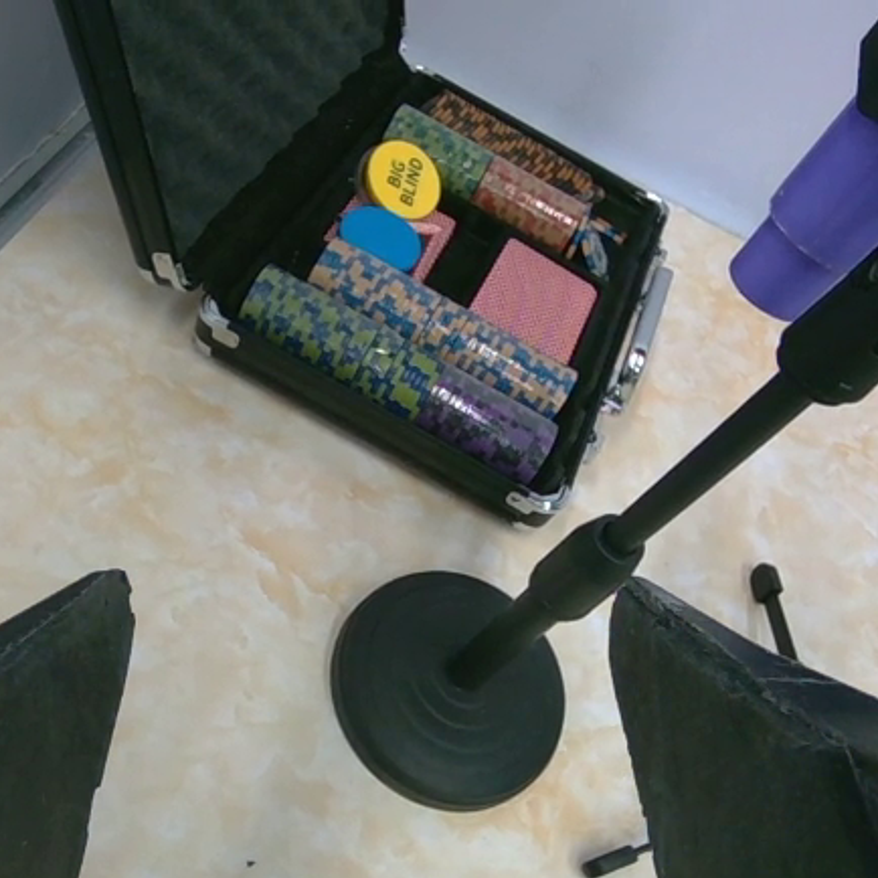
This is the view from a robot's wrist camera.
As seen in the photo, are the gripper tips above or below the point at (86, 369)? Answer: below
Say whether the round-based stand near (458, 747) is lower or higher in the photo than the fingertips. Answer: lower
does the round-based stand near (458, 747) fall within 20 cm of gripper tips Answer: no
